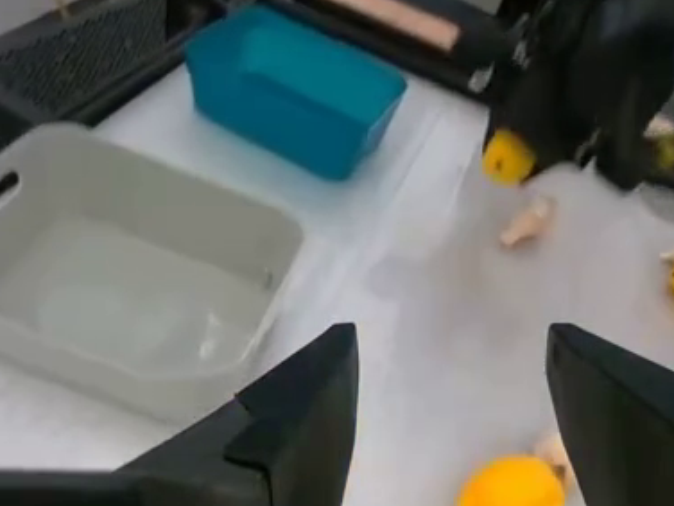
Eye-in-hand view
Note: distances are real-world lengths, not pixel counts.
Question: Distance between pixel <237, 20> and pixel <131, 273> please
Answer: about 29.7 centimeters

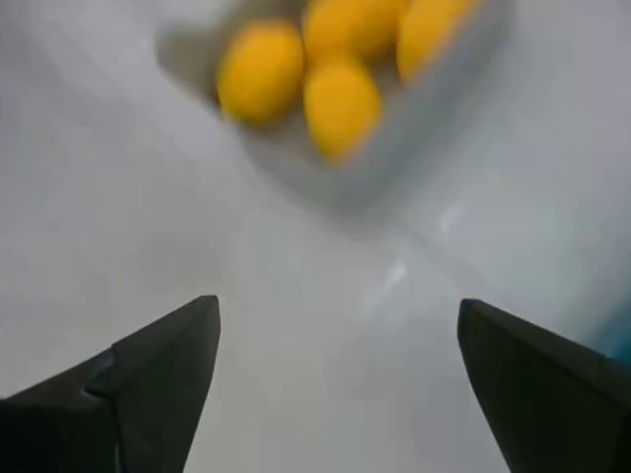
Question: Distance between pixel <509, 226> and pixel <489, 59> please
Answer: about 11.1 centimeters

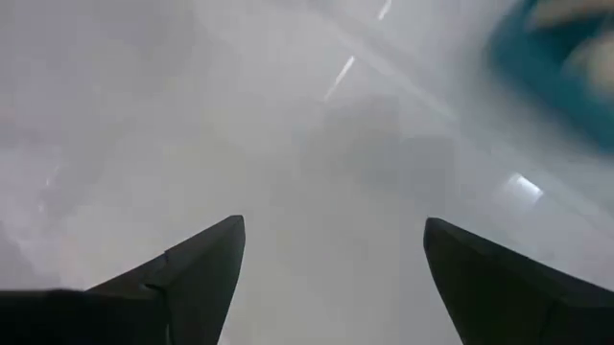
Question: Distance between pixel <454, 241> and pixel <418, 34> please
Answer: about 14.5 centimeters

